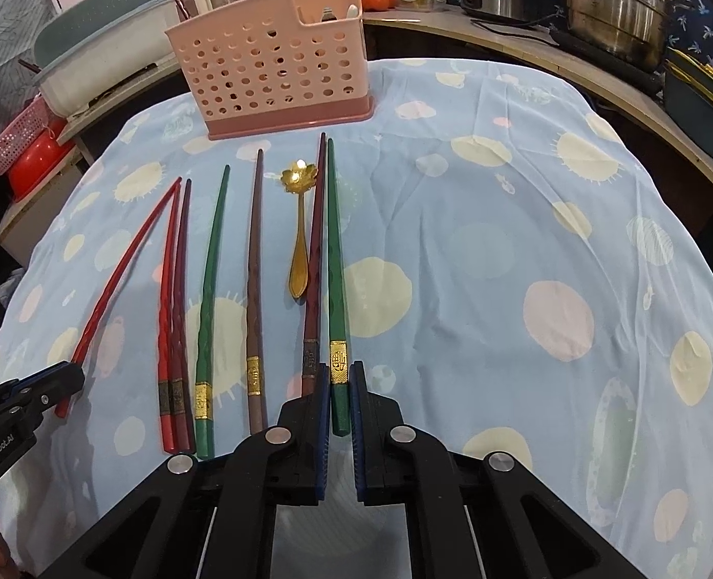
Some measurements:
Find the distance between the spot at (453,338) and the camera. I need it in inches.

5.8 inches

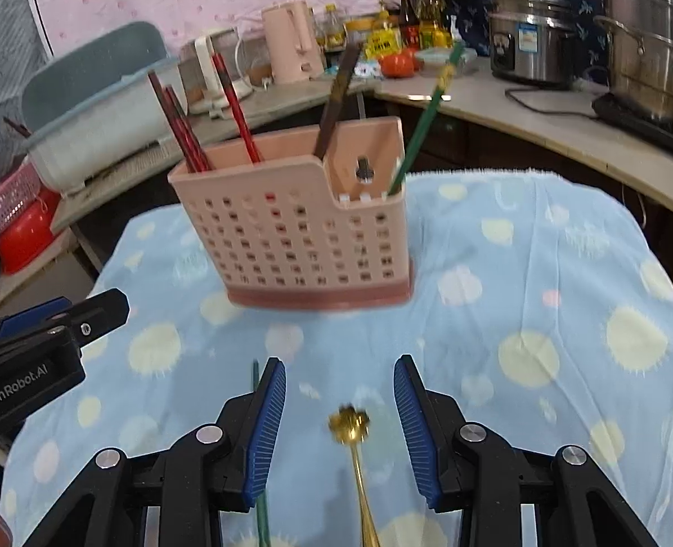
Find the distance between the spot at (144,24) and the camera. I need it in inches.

23.0 inches

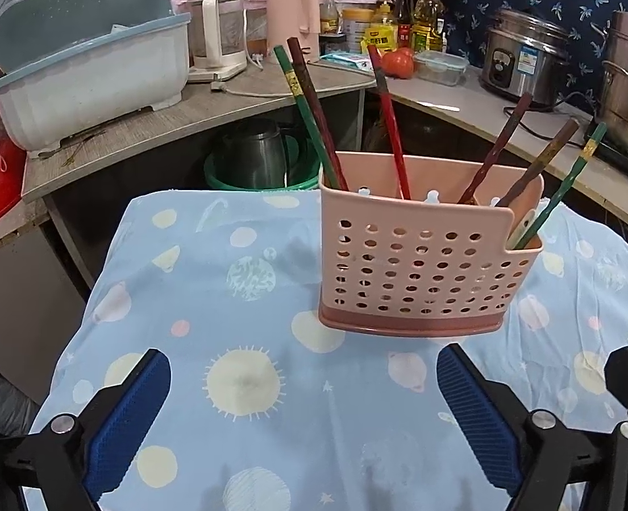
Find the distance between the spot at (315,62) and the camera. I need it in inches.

34.3 inches

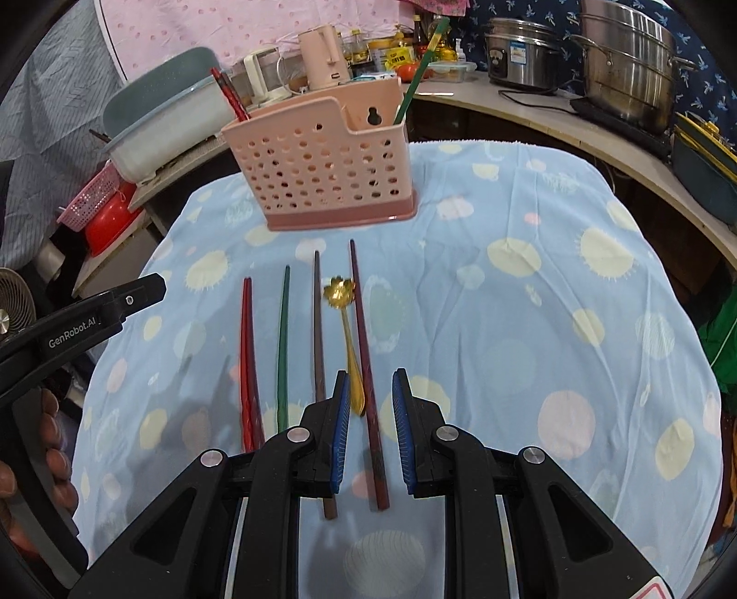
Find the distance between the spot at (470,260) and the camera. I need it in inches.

9.5 inches

